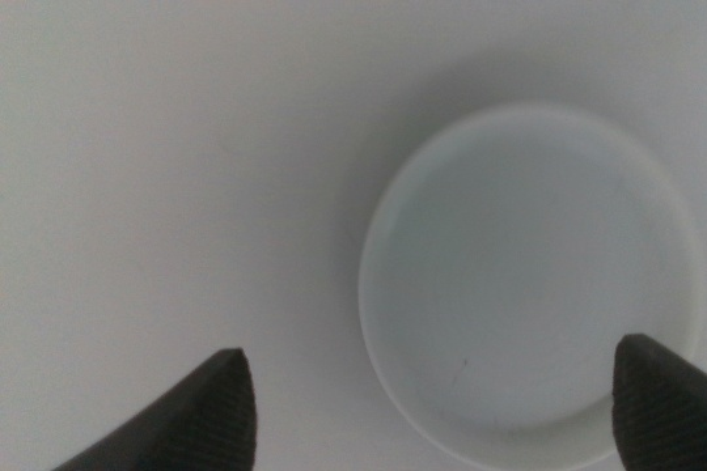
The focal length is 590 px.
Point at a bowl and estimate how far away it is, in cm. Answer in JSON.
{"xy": [532, 283], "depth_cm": 33.1}
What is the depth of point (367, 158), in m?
0.33
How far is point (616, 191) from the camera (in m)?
0.35
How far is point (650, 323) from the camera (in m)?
0.34
